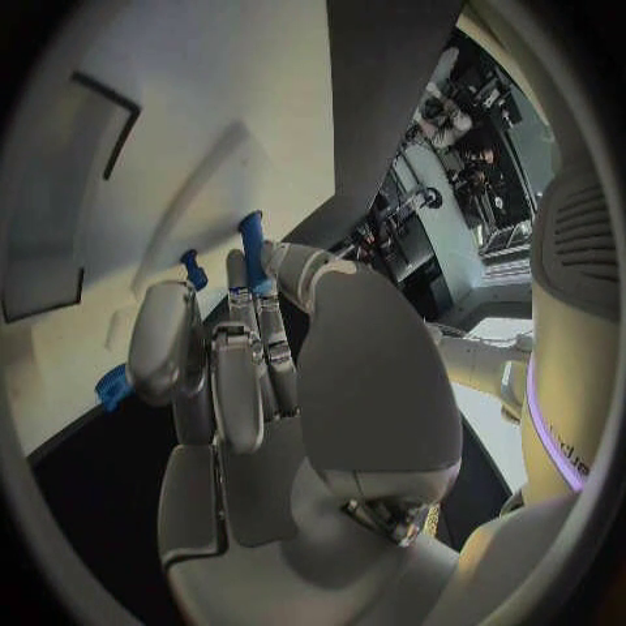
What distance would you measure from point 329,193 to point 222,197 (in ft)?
0.501

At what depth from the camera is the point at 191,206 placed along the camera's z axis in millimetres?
73

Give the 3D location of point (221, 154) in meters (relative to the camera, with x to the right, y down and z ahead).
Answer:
(-0.042, -0.060, 0.064)

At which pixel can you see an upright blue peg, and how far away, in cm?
(251, 244), 12.3 cm

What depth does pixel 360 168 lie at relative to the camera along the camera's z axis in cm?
19.3

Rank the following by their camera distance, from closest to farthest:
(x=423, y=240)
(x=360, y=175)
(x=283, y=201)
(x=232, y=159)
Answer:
1. (x=232, y=159)
2. (x=283, y=201)
3. (x=360, y=175)
4. (x=423, y=240)

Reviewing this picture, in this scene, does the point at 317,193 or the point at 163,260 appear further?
the point at 317,193

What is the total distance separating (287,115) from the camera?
0.229 feet

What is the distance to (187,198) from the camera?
68mm

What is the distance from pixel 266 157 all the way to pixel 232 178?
0.075 ft

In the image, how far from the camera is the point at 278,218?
0.538 feet

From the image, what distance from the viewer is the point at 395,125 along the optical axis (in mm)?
139

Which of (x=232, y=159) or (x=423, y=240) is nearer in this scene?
(x=232, y=159)

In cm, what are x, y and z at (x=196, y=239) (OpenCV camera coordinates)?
(-7.3, -3.7, 9.5)

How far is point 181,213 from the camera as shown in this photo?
71mm

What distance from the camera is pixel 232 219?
0.110 meters

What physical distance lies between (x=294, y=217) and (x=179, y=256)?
0.430ft

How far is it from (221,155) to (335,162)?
0.388 ft
